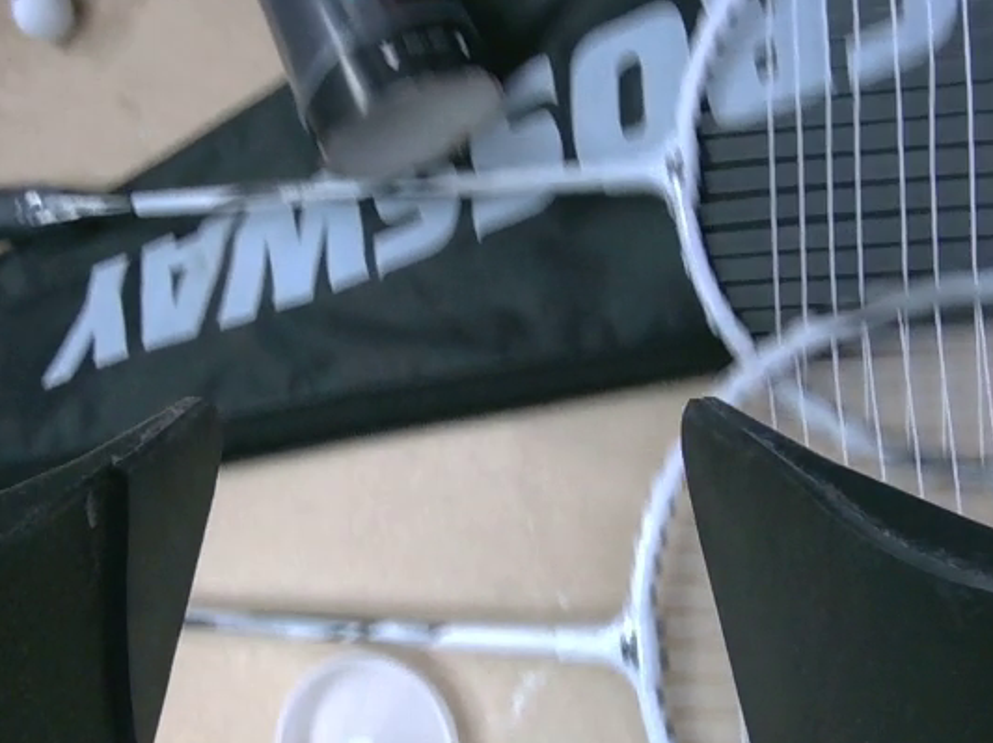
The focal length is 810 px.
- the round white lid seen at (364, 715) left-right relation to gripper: Left.
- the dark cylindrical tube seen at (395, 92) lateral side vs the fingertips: Left.
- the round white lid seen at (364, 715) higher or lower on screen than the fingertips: Lower.
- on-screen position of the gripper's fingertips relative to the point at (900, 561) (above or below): Above.
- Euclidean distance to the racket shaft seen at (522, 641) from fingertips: 14 cm.
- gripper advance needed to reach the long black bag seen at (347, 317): 12 cm.
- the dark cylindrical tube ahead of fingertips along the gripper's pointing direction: 13 cm.
